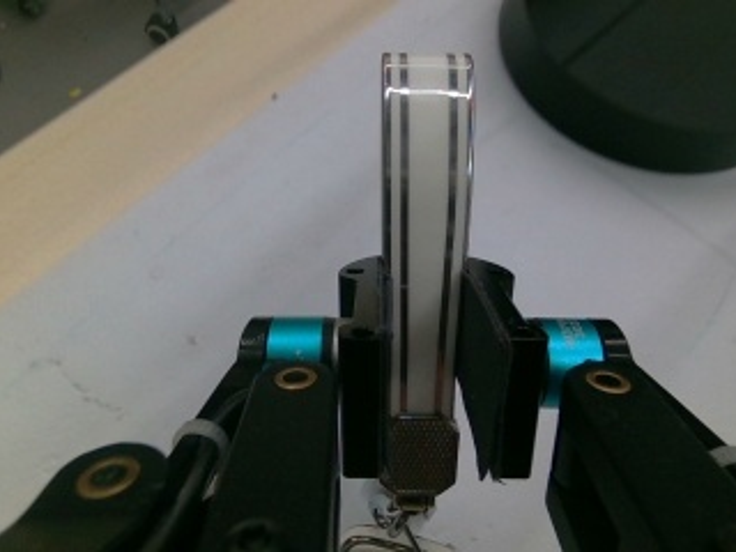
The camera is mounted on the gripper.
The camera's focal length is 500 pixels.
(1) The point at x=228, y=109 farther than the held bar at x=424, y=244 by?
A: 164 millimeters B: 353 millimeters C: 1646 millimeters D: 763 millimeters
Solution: A: 164 millimeters
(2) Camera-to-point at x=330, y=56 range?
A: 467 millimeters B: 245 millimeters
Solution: B: 245 millimeters
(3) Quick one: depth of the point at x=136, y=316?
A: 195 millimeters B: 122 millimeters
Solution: A: 195 millimeters
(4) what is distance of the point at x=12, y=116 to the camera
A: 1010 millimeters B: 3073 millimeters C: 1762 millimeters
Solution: A: 1010 millimeters
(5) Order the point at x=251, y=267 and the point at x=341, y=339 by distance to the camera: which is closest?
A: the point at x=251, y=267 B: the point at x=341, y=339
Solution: B: the point at x=341, y=339
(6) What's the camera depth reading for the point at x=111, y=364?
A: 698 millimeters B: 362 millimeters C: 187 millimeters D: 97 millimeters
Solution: C: 187 millimeters
